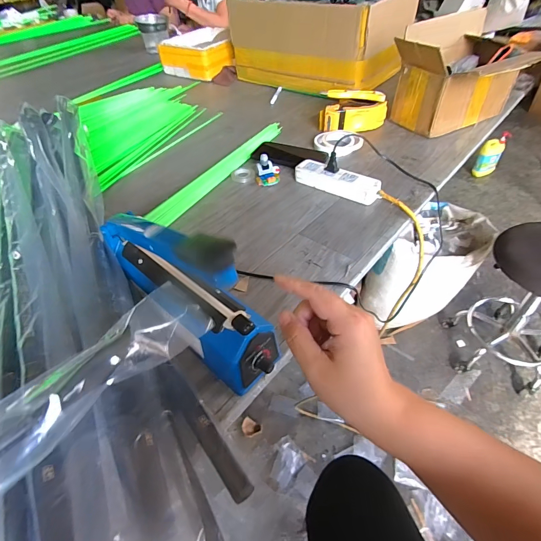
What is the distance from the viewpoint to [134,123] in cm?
93.2

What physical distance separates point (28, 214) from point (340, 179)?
0.531 meters

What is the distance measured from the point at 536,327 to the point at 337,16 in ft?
3.814

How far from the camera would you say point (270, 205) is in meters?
0.649

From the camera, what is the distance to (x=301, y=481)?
100.0 centimetres

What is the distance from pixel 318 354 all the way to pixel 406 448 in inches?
3.61

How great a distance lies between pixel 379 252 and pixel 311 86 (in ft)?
2.235

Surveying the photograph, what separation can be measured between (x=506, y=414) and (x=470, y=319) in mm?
295

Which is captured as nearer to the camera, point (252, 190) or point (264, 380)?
point (264, 380)

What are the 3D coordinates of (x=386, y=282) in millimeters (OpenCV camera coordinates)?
(400, 40, 1185)

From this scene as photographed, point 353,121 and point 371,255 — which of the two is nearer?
point 371,255

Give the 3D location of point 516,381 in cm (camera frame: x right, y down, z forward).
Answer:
(79.1, 35.6, 110.0)

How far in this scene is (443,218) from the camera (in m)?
1.184

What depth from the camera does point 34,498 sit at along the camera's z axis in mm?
256

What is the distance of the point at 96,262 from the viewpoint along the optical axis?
45.7 cm

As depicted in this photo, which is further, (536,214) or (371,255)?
(536,214)

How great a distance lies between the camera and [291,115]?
0.918 m

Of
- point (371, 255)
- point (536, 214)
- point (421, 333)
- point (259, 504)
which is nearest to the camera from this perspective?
point (371, 255)

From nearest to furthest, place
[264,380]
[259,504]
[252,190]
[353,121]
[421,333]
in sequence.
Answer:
[264,380]
[252,190]
[353,121]
[259,504]
[421,333]

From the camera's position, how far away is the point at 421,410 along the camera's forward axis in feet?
0.836

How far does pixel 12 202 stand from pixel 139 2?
204.4 cm

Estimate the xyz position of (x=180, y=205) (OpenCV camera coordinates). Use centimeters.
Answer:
(-17.1, -12.4, 64.7)

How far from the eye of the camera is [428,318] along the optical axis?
129.1 centimetres
